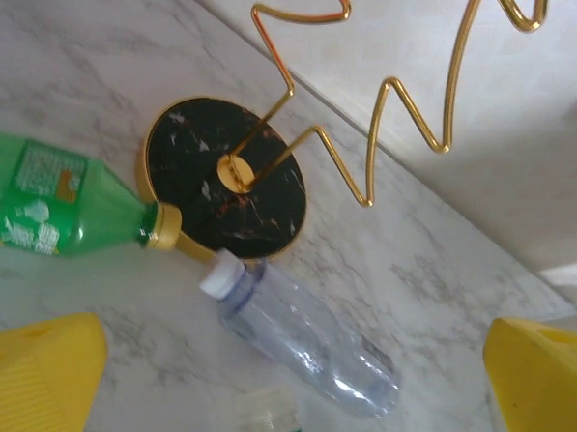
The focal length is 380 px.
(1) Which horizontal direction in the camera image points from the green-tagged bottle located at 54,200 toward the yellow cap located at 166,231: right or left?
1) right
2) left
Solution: 1) right
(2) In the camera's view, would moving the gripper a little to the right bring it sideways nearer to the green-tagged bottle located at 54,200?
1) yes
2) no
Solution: 2) no
